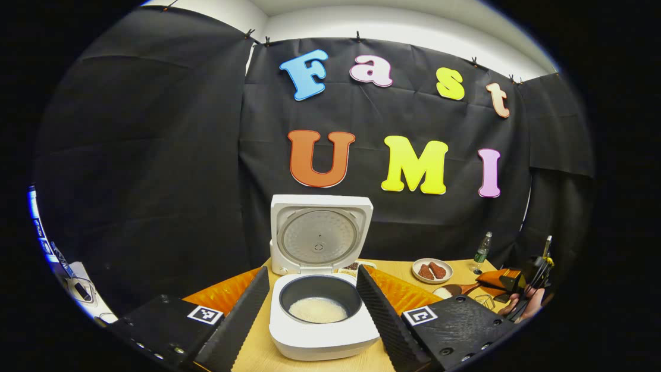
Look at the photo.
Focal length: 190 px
Input: Tell me the distance from the viewpoint to the rice cooker at (321, 318). Measure in centimetres. Roughly is fine.
Output: 37 centimetres
Input: Give the depth of pixel (354, 144) relative to the camera. Measure in centimetres. Roughly is fine.
Output: 87 centimetres
Input: Measure how much further back pixel (448, 157) is relative to pixel (349, 304). Measure in centimetres. Roughly is fine.
Output: 40 centimetres
Input: How far from the camera would you say pixel (414, 215) is, in centimetres? Roughly is fine.
Output: 86 centimetres
